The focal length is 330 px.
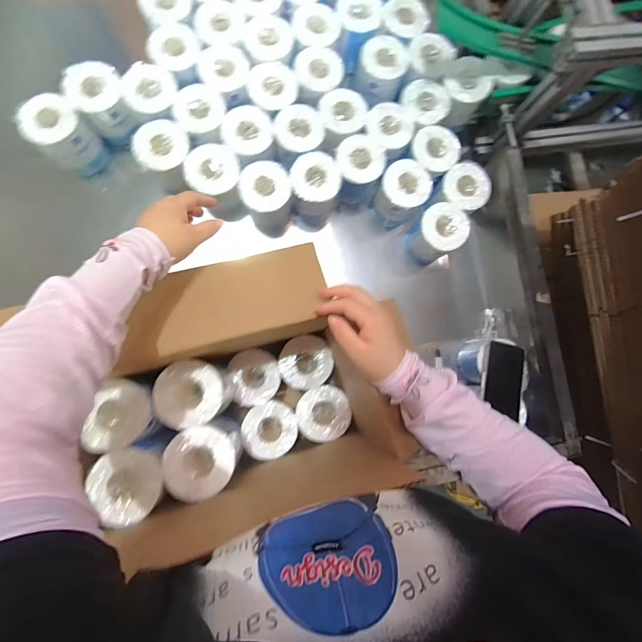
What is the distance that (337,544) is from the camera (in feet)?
0.805

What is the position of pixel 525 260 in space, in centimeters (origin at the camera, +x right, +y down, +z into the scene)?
(41.3, -12.2, 66.8)

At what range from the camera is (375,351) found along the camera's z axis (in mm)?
363

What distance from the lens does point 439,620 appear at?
19.9 centimetres

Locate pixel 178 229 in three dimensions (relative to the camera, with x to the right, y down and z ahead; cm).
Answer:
(-16.1, -10.3, 37.6)

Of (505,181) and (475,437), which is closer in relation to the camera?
(475,437)

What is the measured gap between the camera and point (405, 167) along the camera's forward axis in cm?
69.4

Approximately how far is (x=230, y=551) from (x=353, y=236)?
2.438 ft

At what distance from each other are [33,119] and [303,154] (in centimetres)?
51.7

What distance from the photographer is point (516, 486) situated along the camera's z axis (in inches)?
14.15

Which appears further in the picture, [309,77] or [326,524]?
[309,77]

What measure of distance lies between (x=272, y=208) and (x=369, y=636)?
0.637m

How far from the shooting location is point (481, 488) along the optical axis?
380mm

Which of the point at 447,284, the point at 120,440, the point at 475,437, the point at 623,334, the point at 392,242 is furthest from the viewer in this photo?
the point at 447,284

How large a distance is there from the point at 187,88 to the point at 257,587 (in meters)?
0.806

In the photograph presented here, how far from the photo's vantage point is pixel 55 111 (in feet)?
2.098

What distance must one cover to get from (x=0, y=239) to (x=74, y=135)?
2.160 ft

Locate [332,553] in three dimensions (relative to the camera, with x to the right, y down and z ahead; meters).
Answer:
(0.008, 0.166, 0.238)

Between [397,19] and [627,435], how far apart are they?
3.025ft

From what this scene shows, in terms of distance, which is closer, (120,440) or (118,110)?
(120,440)

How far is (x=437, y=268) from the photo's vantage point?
80.9 centimetres

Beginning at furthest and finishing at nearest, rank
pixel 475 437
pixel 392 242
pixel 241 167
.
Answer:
1. pixel 392 242
2. pixel 241 167
3. pixel 475 437

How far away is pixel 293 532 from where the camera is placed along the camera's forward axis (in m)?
0.254
